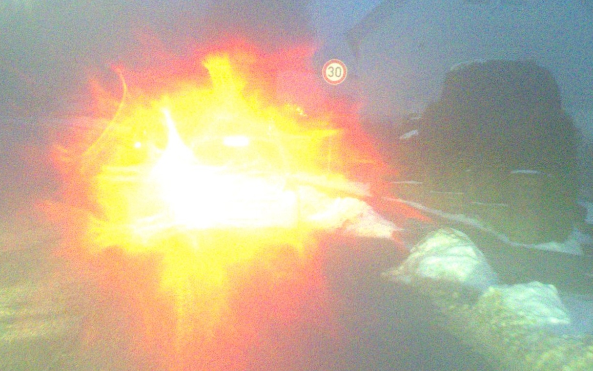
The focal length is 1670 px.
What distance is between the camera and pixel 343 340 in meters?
12.5

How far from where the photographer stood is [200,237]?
20.1 metres

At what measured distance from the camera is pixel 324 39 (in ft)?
130

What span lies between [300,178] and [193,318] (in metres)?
6.80

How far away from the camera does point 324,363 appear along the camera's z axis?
36.3ft

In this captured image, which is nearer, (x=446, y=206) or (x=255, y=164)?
(x=255, y=164)

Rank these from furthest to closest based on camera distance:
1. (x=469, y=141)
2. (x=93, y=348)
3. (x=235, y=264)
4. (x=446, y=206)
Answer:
(x=446, y=206) → (x=469, y=141) → (x=235, y=264) → (x=93, y=348)

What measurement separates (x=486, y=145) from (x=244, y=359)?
1620 cm

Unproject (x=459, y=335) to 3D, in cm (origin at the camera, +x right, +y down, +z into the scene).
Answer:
(124, 114, 1275)

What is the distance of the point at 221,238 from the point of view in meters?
20.0

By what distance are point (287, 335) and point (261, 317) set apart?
1181mm

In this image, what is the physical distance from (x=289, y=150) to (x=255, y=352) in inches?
344

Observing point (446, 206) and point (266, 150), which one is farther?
point (446, 206)

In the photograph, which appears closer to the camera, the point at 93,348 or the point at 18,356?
the point at 18,356

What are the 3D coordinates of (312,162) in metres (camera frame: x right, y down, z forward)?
(0.19, -0.28, 20.13)

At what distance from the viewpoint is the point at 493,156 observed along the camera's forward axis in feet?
81.3

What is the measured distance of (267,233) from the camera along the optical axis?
20.0 meters

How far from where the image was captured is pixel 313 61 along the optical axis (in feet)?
130

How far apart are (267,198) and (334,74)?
19729mm

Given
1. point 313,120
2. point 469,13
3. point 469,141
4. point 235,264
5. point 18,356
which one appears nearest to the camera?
point 18,356

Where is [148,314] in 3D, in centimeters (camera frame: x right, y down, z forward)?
(-123, 106, 1397)

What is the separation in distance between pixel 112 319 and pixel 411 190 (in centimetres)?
1923

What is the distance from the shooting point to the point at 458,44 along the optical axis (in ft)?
184
